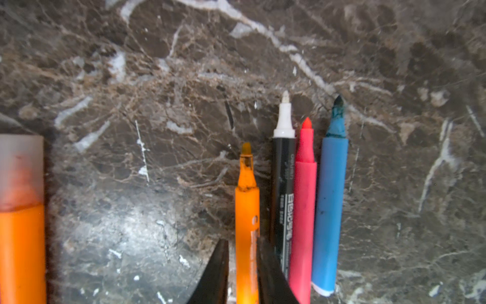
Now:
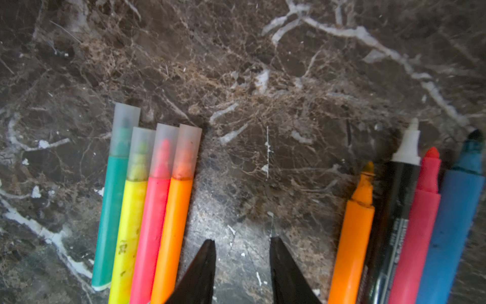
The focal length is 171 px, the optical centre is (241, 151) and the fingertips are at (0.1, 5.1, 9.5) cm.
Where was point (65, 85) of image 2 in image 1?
out of view
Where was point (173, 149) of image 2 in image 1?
out of view
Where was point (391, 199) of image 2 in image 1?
[276, 177]
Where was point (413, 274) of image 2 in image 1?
[305, 245]
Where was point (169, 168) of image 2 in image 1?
out of view
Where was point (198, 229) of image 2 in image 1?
[69, 265]
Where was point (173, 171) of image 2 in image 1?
out of view
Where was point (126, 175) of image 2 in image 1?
out of view
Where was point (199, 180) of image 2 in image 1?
[57, 204]
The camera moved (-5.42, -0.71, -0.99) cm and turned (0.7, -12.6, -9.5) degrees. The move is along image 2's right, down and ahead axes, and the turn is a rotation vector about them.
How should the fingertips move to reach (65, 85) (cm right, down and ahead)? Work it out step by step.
Match in image 1: out of view, so can't triangulate
Depth ≈ 13.4 cm
Right of the camera ≈ -14.0 cm
Down from the camera ≈ -4.8 cm
From the fingertips = (right, down, depth) − fingertips = (-14.0, -4.8, 13.4) − (0.1, 5.1, 9.5) = (-14.1, -9.9, 3.9) cm
Is that point where the fingertips would close? no
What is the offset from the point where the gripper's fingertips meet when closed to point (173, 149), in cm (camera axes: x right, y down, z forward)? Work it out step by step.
Match in image 1: out of view, so can't triangulate
Depth ≈ 12.2 cm
Right of the camera = (x − centre x) × depth / focal length = (173 − 241) × 12.2 / 171 = -4.9 cm
Down from the camera = (y − centre y) × depth / focal length = (149 − 151) × 12.2 / 171 = -0.1 cm
From the fingertips = (right, down, depth) − fingertips = (-4.9, -0.1, 12.2) − (0.1, 5.1, 9.5) = (-5.0, -5.2, 2.7) cm
Is that point where the fingertips would close? no
